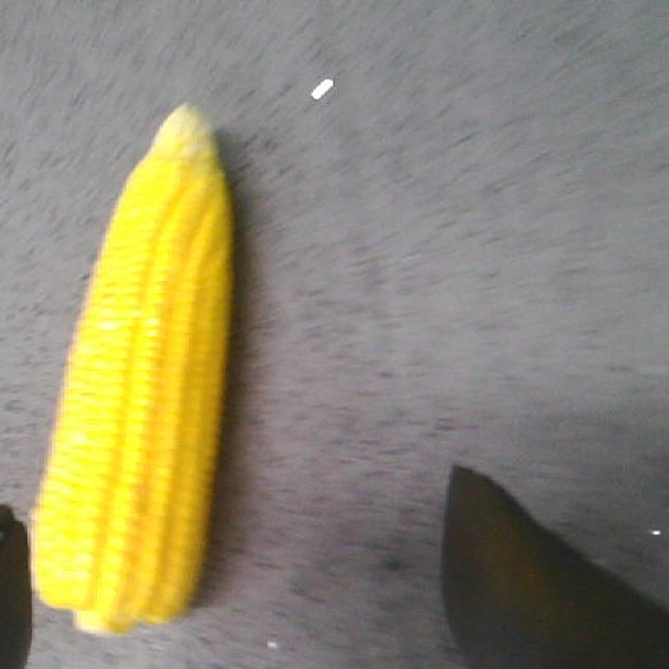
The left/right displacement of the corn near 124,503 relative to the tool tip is 3.2 cm left.
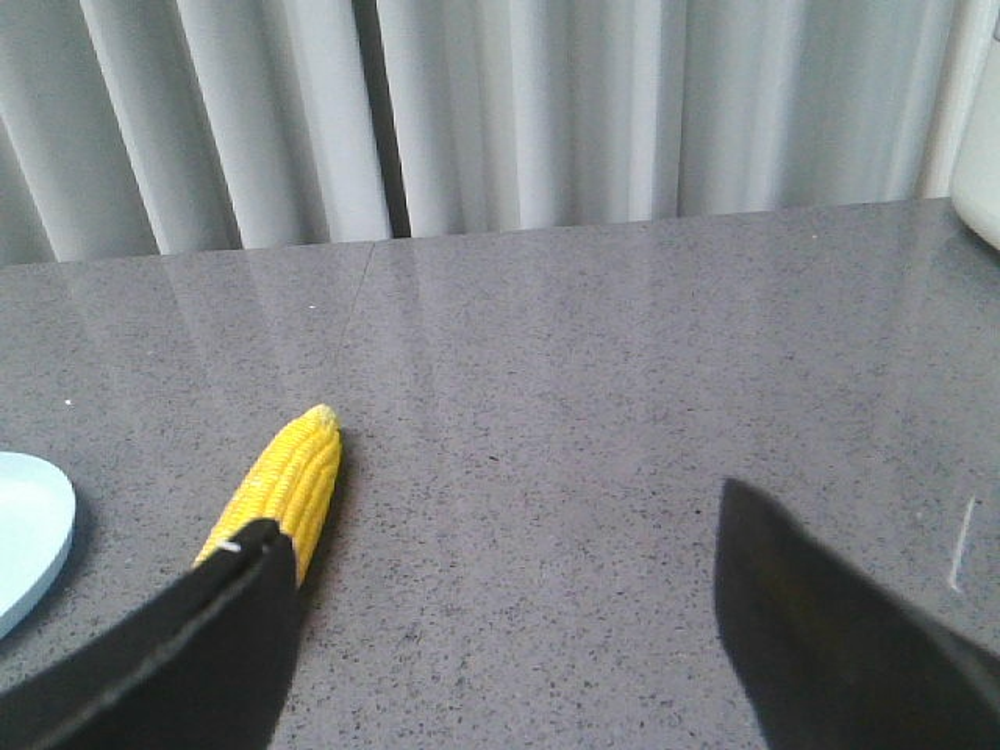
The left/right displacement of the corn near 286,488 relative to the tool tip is 11.3 cm left.
